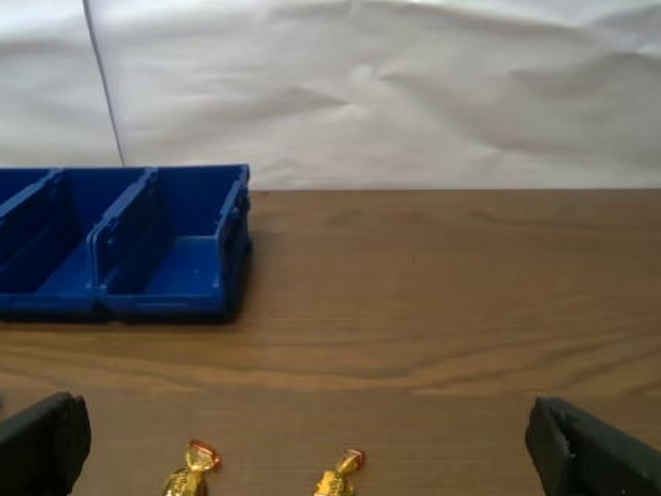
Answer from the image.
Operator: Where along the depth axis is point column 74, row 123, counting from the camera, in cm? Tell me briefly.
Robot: Roughly 56.8 cm.
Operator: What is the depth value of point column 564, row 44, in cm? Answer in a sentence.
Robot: The camera is 52.1 cm from point column 564, row 44.
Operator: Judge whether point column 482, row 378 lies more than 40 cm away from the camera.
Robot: No.
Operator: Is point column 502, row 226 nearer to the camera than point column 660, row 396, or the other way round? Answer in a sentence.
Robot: Point column 660, row 396 is in front.
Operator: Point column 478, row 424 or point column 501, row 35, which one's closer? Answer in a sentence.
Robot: That's point column 478, row 424.
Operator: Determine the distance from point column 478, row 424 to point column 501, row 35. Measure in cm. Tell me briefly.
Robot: Looks like 41.6 cm.
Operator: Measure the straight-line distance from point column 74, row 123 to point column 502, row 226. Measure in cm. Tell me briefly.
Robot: About 52.0 cm.
